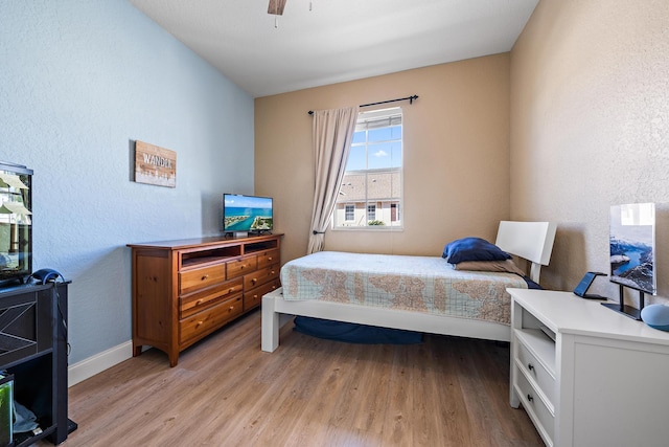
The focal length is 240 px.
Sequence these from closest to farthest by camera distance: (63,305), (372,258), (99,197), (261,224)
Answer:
(63,305)
(99,197)
(372,258)
(261,224)

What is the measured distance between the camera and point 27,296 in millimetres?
1115

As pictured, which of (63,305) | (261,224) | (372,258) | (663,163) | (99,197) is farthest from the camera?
(261,224)

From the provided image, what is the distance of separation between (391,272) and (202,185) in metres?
2.27

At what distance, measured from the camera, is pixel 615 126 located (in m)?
1.29

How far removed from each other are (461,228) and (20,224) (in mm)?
3438

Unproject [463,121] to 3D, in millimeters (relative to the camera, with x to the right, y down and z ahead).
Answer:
(1495, -1175, 2826)

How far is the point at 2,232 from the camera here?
1.12 metres

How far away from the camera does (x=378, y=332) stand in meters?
2.20

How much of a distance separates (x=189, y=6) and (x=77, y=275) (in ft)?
7.46

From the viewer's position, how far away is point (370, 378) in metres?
1.73

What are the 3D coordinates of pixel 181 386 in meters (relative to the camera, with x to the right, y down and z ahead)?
(-1.02, 1.09, 1.63)

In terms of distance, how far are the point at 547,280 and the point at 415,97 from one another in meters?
2.33

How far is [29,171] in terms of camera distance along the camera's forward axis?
1.19 m

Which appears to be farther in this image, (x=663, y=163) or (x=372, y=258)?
(x=372, y=258)

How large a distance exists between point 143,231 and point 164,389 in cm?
126

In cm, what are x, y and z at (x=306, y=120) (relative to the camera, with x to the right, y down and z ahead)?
(-39, -143, 341)

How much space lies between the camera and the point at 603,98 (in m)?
1.37

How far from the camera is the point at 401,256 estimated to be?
9.09 ft

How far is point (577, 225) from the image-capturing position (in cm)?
161

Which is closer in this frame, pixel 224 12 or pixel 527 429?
pixel 527 429

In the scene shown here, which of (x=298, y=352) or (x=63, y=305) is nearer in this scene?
(x=63, y=305)

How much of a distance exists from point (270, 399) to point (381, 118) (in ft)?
10.4
